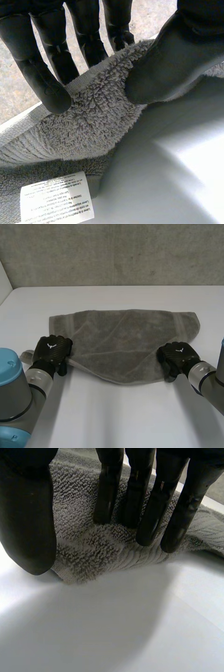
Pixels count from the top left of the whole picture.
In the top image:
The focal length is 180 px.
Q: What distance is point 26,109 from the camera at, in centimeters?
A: 64.3
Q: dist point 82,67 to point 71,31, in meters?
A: 0.128
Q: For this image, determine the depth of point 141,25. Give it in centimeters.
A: 72.7
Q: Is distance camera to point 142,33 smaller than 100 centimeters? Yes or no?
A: yes
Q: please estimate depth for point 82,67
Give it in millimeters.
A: 684
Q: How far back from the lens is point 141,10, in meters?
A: 0.710
